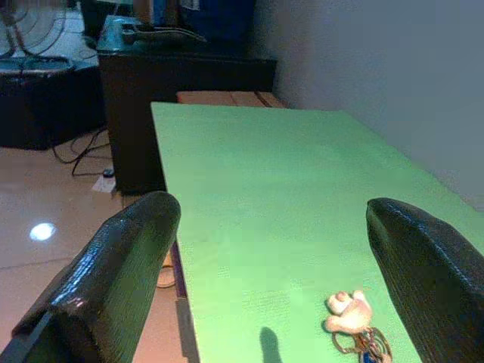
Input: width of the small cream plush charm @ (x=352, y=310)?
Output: Approx. 0.037 metres.
